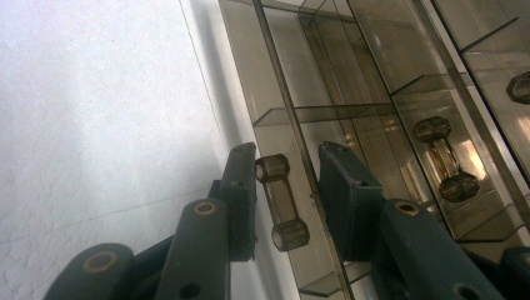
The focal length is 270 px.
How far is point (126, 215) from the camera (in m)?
0.104
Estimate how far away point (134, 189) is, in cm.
10.8
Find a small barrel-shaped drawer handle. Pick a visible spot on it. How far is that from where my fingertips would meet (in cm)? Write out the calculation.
Where the fingertips would meet: at (285, 165), depth ≈ 11.2 cm
Small barrel-shaped drawer handle: at (281, 201), depth ≈ 9.1 cm
Ahead = object depth − fingertip depth = 9.1 − 11.2 = -2.1 cm
Right of the fingertips ≈ -0.3 cm
Down from the fingertips ≈ 1.1 cm
Straight-line distance = √(ahead² + right² + down²) = √((-2.1)² + (-0.3)² + 1.1²) = 2.4 cm
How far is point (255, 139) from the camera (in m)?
0.134
